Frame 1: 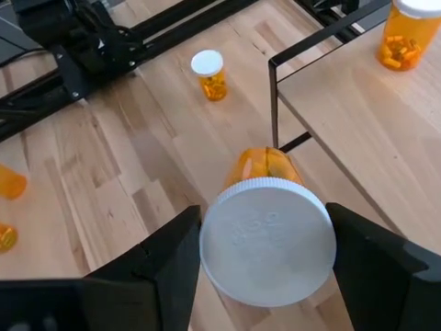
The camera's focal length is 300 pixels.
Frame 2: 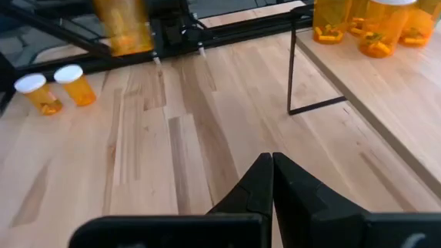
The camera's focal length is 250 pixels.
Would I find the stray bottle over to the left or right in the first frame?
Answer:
Right.
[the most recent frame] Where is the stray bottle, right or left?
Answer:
Left.
